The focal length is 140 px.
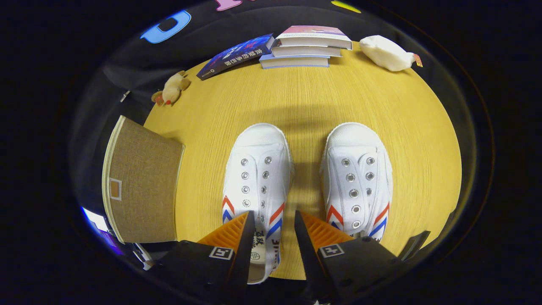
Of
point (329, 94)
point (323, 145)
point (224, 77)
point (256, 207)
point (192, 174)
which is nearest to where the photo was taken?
point (256, 207)

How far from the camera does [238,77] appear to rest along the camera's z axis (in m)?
0.296

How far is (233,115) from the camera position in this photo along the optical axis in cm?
25.1

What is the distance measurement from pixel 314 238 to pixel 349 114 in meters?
0.196

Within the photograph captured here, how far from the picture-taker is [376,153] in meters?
0.122

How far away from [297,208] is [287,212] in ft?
0.047

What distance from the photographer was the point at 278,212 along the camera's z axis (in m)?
0.134

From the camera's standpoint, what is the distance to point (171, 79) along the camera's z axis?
354mm

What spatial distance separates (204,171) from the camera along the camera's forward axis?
230 millimetres

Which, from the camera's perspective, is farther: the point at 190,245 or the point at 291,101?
the point at 291,101

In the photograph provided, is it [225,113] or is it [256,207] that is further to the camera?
[225,113]

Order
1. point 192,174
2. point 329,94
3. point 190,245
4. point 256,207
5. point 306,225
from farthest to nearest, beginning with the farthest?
point 192,174
point 329,94
point 256,207
point 306,225
point 190,245

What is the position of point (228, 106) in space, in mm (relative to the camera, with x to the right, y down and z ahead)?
(-98, -125, 265)

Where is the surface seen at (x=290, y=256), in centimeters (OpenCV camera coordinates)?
(2.2, 16.0, 14.8)

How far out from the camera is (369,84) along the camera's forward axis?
0.612 feet

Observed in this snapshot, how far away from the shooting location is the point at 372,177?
0.379 feet

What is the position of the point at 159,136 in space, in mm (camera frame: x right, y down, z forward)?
(-226, -49, 199)

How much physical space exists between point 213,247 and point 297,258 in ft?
0.463

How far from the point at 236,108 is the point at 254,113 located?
4.8 cm

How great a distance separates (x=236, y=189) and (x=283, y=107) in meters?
0.167

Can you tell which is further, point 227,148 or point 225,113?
point 225,113

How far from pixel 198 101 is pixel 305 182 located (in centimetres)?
35.7

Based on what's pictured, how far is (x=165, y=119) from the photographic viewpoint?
13.89 inches
